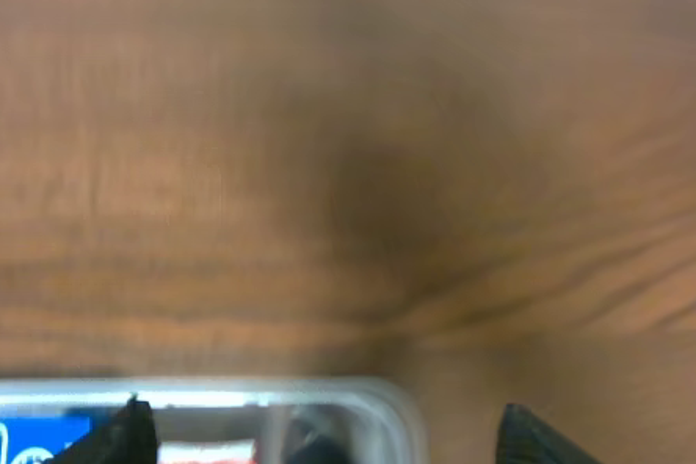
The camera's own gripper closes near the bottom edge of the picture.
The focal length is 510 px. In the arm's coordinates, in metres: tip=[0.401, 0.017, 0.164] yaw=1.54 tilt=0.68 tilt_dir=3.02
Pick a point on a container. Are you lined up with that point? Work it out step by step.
Container: at (207, 409)
Spot straight below the gripper: (301, 407)
Gap right in the image ≈ -0.048 m
Gap up in the image ≈ -0.001 m
Image right, in the arm's axes = (cos(yaw), sin(yaw)) = (cos(1.54), sin(1.54)) = (0.031, 1.000)
Image up, in the arm's axes = (-sin(yaw), cos(yaw)) = (-1.000, 0.031)
Move = gap right × image right + gap up × image up = -0.048 × (0.031, 1.000) + (-0.001) × (-1.000, 0.031) = (0.000, -0.048) m
New position = tip + move = (0.401, 0.017) + (0.000, -0.048) = (0.401, -0.031) m
Length of the move = √(0.000² + (-0.048)²) = 0.048 m
Lined up (within 0.02 m)? 0.048 ≥ 0.02, so no
